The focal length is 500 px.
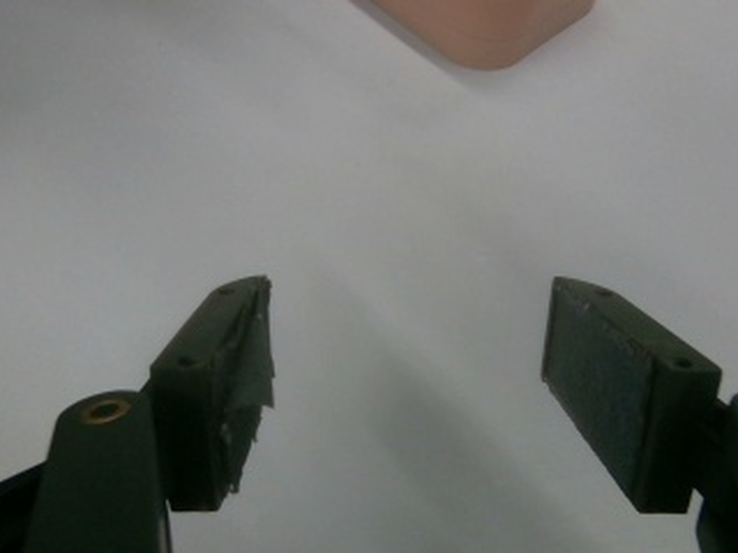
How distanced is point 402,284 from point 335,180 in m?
0.048

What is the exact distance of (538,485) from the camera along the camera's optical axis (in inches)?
6.03

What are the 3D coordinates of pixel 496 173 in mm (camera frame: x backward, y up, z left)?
(-193, 39, -49)

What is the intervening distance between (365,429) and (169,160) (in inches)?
4.85

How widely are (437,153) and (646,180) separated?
0.083 meters

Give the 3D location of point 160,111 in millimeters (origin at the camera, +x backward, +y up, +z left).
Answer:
(-198, 66, 83)

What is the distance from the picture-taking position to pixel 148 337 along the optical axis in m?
0.164

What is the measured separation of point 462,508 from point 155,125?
0.176 meters

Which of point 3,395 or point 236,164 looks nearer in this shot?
point 3,395

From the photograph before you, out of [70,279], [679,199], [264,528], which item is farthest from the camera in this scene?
[679,199]

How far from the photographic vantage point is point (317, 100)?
20.2cm

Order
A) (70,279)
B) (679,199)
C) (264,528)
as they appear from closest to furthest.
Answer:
1. (264,528)
2. (70,279)
3. (679,199)

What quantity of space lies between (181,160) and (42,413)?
0.325 ft

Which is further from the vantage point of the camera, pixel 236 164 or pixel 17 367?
pixel 236 164

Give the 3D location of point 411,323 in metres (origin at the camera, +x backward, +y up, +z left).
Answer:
(-0.170, -0.016, -0.014)

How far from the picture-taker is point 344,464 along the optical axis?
15.3 cm

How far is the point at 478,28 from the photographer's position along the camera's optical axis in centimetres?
19.5

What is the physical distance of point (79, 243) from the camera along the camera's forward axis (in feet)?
0.575

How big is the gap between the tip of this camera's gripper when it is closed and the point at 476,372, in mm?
65

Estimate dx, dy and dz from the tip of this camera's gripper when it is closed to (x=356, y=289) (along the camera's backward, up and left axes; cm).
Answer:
(-6.0, 0.2, 1.1)

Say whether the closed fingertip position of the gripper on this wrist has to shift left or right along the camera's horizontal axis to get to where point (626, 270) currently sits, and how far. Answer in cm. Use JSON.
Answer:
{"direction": "right", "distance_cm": 8.6}

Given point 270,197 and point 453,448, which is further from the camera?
point 270,197

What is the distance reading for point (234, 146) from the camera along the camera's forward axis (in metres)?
0.193

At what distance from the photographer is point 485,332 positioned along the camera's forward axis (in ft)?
0.559

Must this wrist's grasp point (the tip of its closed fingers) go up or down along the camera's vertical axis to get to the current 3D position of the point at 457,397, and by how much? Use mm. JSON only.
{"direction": "down", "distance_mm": 33}

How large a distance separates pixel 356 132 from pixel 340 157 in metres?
0.013

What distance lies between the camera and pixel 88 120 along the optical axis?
0.639 ft
